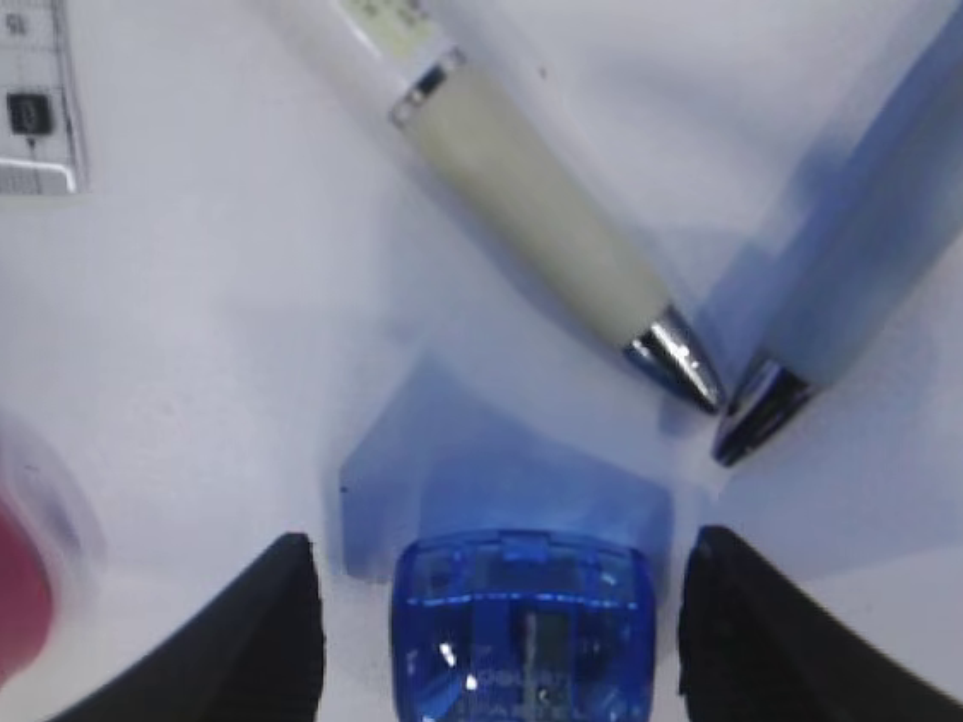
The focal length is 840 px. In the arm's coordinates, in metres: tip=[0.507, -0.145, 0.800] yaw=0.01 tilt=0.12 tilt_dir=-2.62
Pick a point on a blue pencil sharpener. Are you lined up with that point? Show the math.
Blue pencil sharpener: at (524, 659)
Where the gripper would land: (494, 553)
Gap right in the picture ≈ 0.006 m
Gap up in the picture ≈ -0.008 m
Picture right, in the arm's axes = (cos(yaw), sin(yaw)) = (cos(0.01), sin(0.01)) = (1.000, 0.010)
Picture up, in the arm's axes = (-sin(yaw), cos(yaw)) = (-0.010, 1.000)
Move = gap right × picture right + gap up × picture up = 0.006 × (1.000, 0.010) + (-0.008) × (-0.010, 1.000) = (0.006, -0.008) m
Target = tip + move = (0.507, -0.145) + (0.006, -0.008) = (0.513, -0.153) m
Distance to move = √(0.006² + (-0.008)²) = 0.010 m
Lined up (within 0.02 m)? 0.010 < 0.02, so yes
